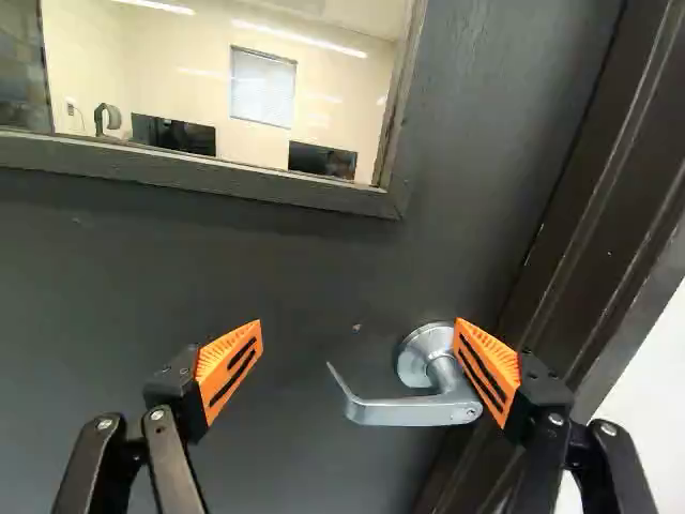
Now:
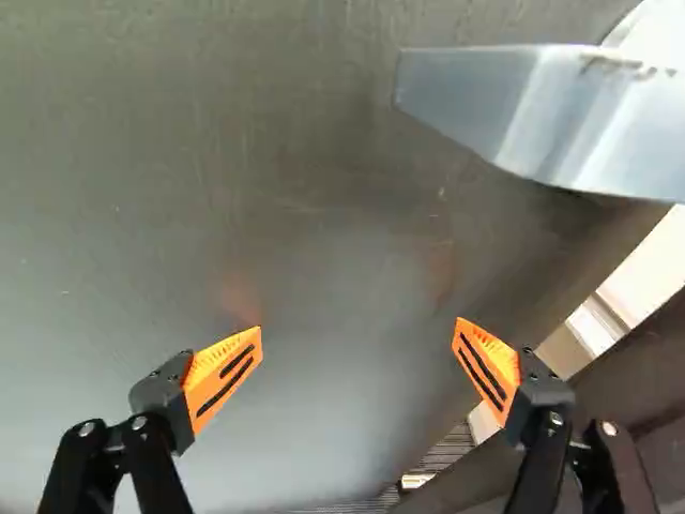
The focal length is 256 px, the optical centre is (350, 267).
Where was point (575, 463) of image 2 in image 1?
on the gripper
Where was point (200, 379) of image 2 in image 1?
moved
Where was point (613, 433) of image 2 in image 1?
on the gripper
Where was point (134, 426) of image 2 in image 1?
on the gripper
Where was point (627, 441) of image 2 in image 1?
on the gripper
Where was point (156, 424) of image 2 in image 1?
on the gripper
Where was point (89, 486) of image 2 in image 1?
on the gripper
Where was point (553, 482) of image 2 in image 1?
on the gripper
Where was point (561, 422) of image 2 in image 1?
on the gripper
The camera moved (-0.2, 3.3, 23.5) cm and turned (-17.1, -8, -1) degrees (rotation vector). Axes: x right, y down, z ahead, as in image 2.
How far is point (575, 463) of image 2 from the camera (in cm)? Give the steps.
Same point in image 1: it moves with the camera, so can't triangulate
Depth by eye ≈ 10.2 cm
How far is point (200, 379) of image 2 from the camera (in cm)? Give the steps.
Same point in image 1: it moved, so can't triangulate
Depth by eye ≈ 12.0 cm
